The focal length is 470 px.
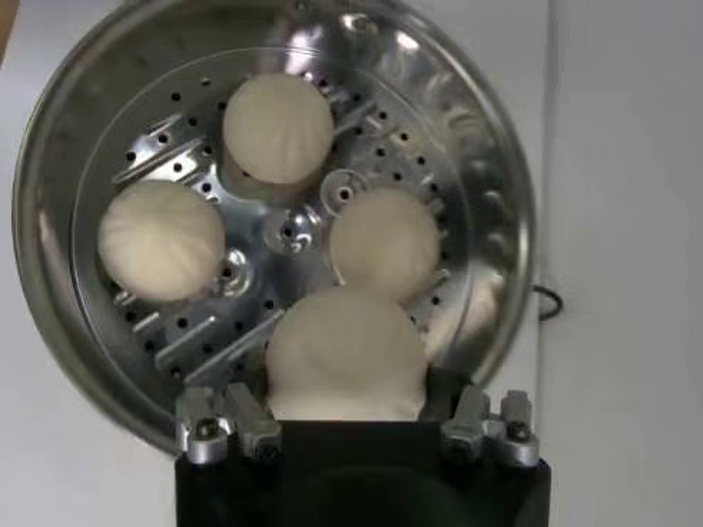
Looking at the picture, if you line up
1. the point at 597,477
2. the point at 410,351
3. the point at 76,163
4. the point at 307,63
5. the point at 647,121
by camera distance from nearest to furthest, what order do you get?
1. the point at 410,351
2. the point at 76,163
3. the point at 307,63
4. the point at 597,477
5. the point at 647,121

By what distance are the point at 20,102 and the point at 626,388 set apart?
2.301 feet

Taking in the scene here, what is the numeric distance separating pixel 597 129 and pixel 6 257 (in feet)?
2.171

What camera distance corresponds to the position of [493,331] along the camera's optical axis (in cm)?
28.6

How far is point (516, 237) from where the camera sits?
29.4 cm

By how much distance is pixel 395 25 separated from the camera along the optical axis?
30.8 centimetres

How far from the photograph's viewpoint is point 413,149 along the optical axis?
360mm

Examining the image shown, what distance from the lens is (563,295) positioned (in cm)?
53.4

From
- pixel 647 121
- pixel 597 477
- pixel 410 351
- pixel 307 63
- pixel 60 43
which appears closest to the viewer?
pixel 410 351

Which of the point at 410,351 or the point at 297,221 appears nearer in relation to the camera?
the point at 410,351

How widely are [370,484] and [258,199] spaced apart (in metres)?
0.234

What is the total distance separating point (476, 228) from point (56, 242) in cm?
27.4

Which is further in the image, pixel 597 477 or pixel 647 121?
pixel 647 121

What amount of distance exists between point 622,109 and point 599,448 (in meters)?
0.407

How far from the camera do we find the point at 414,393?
0.739ft

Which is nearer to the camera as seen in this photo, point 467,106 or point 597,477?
point 467,106

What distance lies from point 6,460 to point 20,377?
0.070 metres

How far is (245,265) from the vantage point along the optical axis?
319mm

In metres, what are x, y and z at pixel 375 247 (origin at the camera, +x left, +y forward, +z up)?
(-0.015, 0.301, 0.010)

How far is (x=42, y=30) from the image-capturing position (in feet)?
1.502

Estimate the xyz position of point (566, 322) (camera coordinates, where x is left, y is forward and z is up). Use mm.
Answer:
(-235, 527, -65)

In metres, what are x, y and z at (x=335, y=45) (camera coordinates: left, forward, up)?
(0.012, 0.341, 0.159)

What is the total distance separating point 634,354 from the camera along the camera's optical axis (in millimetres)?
542
